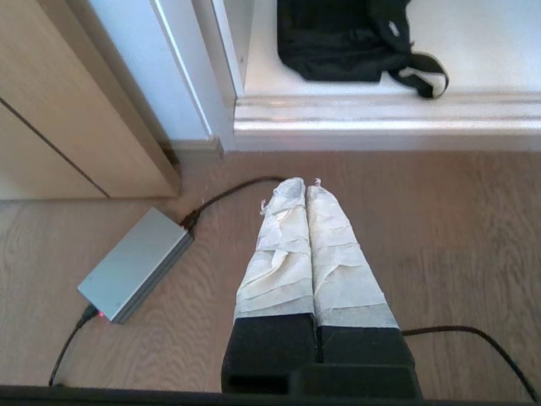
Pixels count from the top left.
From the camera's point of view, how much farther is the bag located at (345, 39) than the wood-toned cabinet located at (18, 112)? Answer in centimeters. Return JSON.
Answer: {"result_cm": 22.0}
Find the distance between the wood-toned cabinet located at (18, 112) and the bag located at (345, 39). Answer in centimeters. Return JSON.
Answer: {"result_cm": 61.5}
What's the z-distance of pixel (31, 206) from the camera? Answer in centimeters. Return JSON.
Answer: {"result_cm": 86.3}
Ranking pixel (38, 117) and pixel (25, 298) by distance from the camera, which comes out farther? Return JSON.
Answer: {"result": "pixel (25, 298)"}
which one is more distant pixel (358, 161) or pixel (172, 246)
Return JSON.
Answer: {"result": "pixel (358, 161)"}
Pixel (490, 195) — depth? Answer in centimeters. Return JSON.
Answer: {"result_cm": 77.3}
